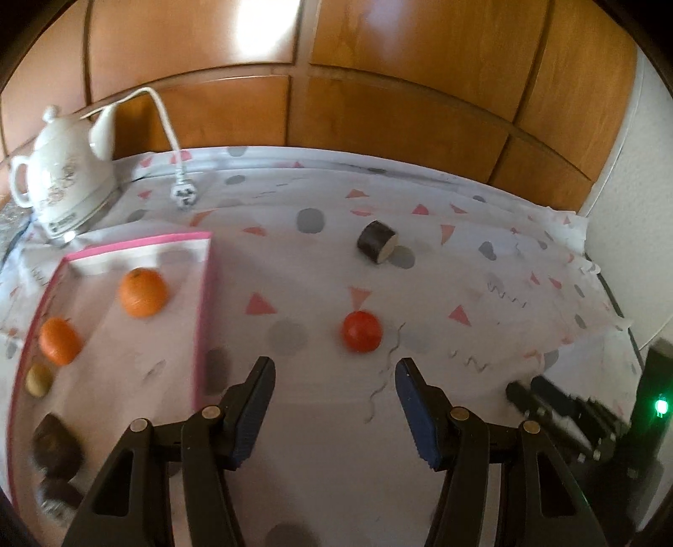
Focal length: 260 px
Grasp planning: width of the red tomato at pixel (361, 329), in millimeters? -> 28 mm or so.
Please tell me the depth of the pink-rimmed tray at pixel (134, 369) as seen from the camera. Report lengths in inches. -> Maybe 5.4 in.
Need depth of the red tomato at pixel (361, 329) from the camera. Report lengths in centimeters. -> I'd say 17.5 cm.
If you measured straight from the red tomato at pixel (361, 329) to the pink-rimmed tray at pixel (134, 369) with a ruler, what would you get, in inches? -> About 6.6 in.
